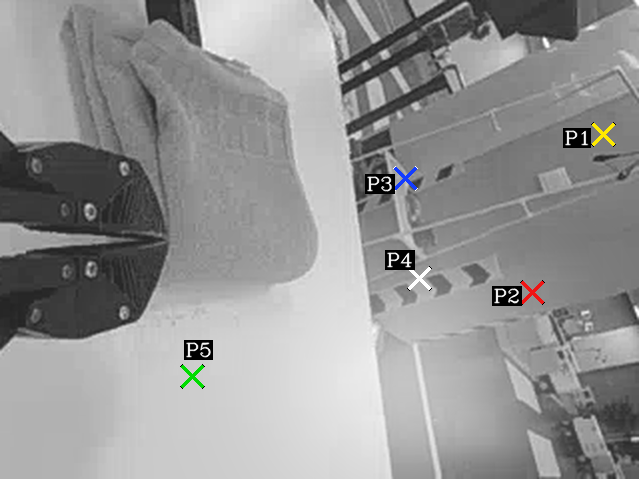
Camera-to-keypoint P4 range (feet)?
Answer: 7.5ft
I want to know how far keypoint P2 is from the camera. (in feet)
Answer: 7.7ft
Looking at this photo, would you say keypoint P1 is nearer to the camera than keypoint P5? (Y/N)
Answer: N
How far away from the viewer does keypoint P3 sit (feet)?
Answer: 8.0ft
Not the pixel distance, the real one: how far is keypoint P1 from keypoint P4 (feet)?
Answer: 3.6ft
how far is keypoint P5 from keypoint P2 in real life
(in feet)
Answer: 7.8ft
